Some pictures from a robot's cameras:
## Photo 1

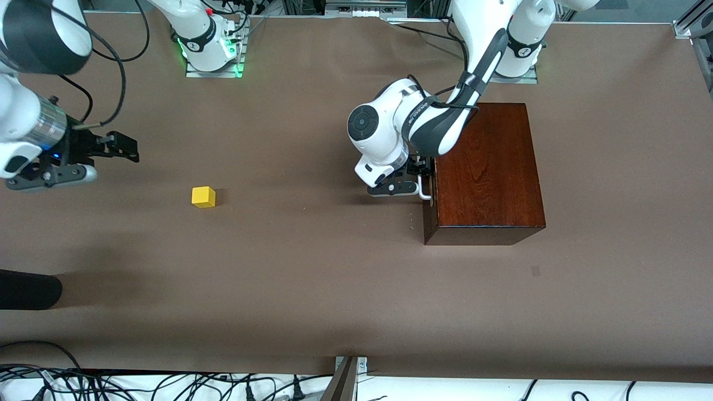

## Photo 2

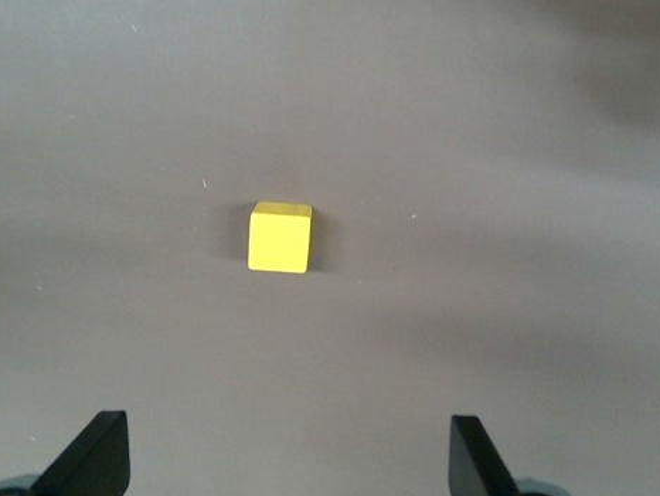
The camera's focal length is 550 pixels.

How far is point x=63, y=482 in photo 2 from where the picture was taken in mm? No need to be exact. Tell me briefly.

Approximately 116mm.

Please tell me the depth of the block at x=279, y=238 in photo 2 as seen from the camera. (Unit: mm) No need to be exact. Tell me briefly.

About 454mm.

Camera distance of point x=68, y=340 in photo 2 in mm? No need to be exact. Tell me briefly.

Depth: 542mm.

